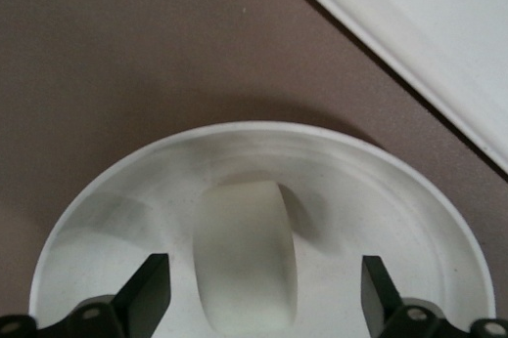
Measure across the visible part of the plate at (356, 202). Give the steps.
Real span: about 17.2 cm
Opposite edges: (45, 245), (478, 245)
Apparent span = 478 - 45 = 433 px
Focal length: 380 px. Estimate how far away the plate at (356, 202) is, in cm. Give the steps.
Depth = focal length * real span / apparent span = 380 * 17.2 / 433 = 15.1 cm
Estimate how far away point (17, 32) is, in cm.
15.0
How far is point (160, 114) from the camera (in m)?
0.160
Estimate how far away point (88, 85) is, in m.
0.156
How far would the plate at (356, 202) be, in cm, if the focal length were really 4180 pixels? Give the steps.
Depth = focal length * real span / apparent span = 4180 * 17.2 / 433 = 166.0 cm
